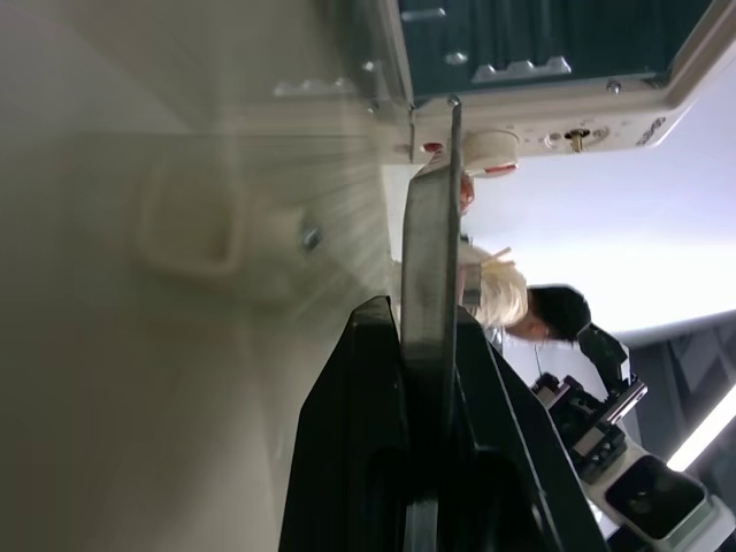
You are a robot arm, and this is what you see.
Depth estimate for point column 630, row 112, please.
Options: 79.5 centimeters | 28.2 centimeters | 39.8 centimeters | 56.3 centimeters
28.2 centimeters
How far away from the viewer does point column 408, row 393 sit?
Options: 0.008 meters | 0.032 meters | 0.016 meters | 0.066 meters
0.066 meters
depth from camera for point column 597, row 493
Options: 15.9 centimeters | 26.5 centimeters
26.5 centimeters
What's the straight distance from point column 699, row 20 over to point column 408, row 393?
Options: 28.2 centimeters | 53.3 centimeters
28.2 centimeters
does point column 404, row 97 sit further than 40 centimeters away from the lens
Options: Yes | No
No
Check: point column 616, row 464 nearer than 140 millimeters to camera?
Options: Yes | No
No
